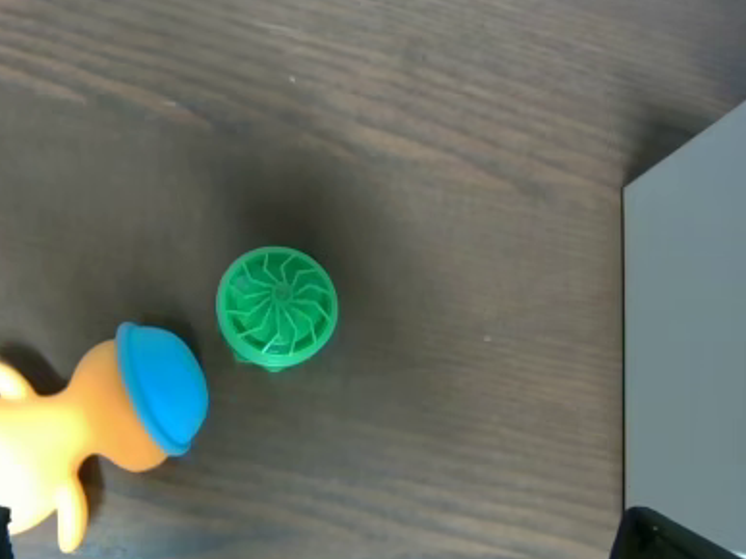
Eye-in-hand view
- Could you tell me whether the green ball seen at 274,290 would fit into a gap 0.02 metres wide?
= no
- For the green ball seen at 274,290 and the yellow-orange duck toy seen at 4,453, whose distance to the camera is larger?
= green ball
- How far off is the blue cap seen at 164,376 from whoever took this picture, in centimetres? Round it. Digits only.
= 23
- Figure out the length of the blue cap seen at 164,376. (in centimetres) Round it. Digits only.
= 5
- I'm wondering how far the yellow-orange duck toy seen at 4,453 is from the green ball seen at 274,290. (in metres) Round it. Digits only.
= 0.12
